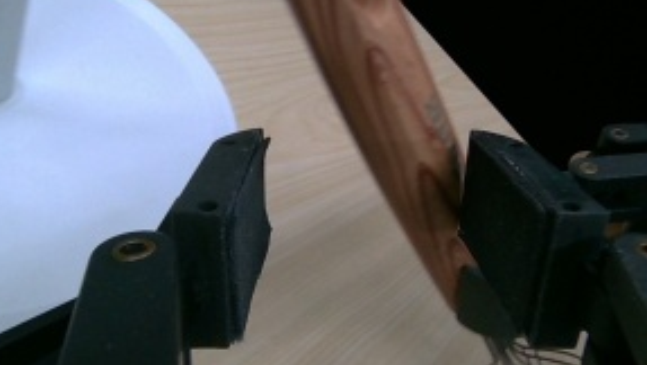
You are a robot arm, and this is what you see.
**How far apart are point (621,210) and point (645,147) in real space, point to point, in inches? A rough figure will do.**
1 inch.

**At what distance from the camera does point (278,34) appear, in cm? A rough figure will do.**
33 centimeters.

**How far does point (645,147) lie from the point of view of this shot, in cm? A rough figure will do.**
15 centimeters.

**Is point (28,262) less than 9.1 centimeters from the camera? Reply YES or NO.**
NO.

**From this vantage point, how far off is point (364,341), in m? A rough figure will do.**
0.22 meters.

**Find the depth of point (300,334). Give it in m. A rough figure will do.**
0.21 meters.

